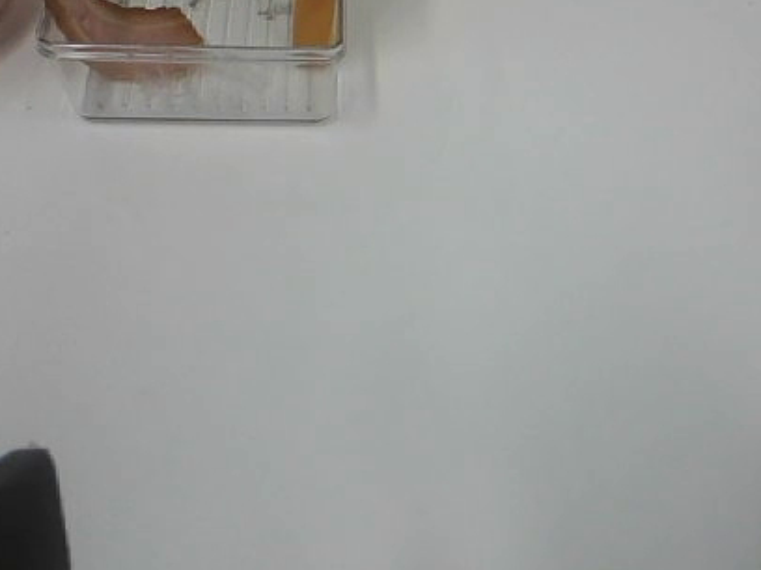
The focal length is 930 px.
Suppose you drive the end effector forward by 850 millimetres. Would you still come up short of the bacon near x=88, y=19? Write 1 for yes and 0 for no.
0
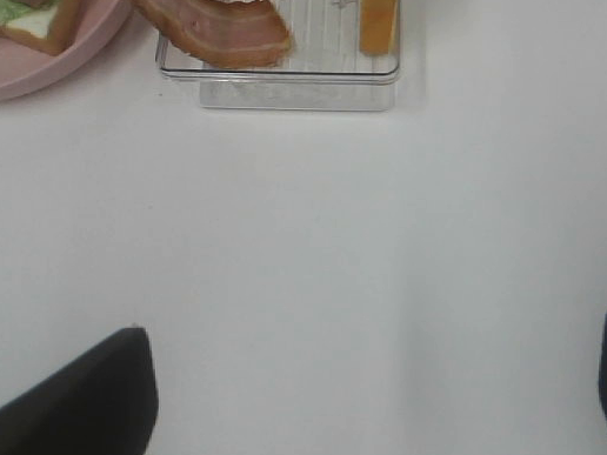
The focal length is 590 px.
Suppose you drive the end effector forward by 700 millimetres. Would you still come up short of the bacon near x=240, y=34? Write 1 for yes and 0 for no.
0
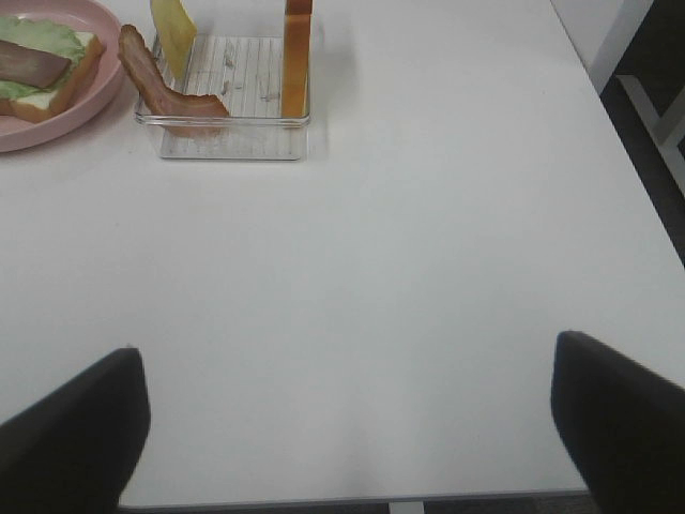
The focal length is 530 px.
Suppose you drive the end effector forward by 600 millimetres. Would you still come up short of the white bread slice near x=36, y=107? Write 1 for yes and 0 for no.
0
